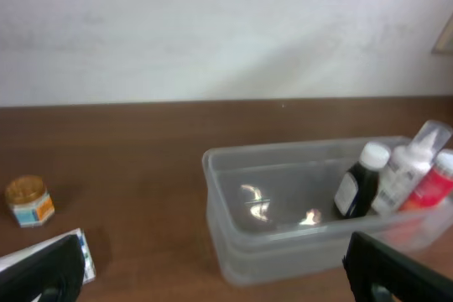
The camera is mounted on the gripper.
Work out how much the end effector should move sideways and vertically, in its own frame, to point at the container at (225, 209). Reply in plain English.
Go 0.3 inches to the right and 3.5 inches down.
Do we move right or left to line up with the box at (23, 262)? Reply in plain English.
Hmm, left.
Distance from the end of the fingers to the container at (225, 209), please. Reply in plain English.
My estimate: 6.4 inches.
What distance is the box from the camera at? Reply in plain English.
Approximately 2.9 inches.
